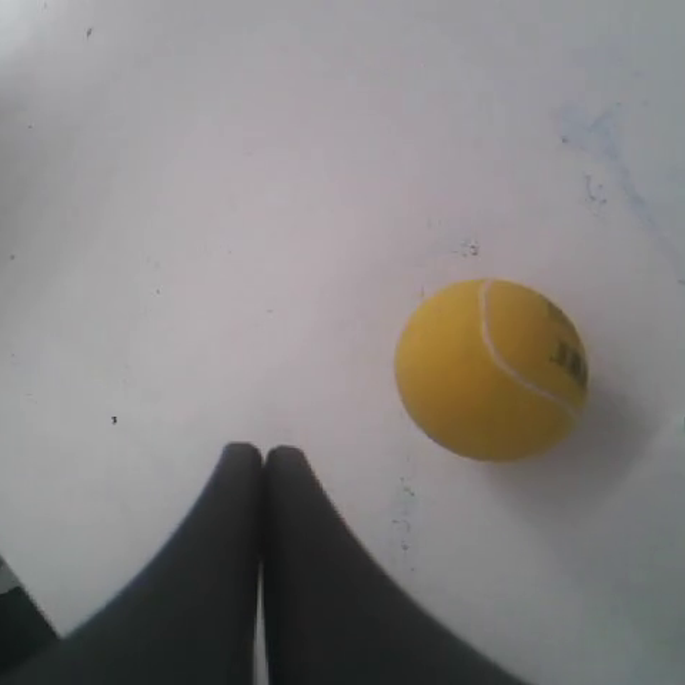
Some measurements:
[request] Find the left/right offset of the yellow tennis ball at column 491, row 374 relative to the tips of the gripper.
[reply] Right 67 millimeters
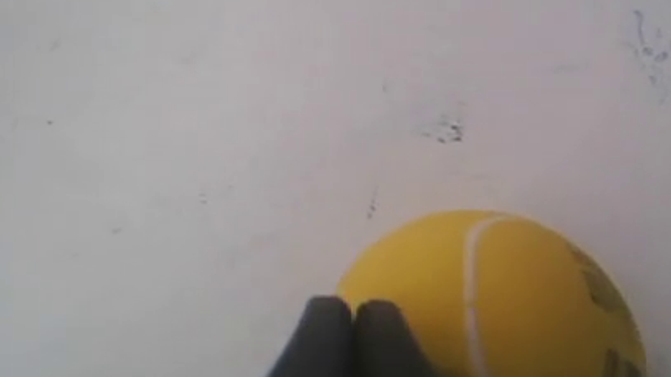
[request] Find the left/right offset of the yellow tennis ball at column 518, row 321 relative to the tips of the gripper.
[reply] Right 26 millimeters
